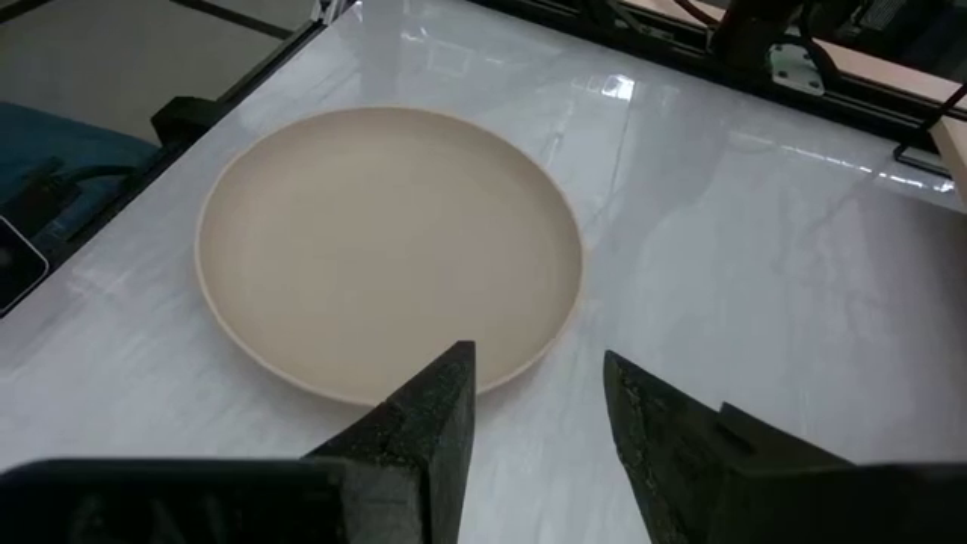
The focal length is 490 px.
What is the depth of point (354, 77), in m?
0.369
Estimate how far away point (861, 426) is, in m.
0.263
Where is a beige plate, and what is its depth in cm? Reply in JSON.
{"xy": [390, 250], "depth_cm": 27.5}
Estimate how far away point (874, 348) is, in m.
0.295
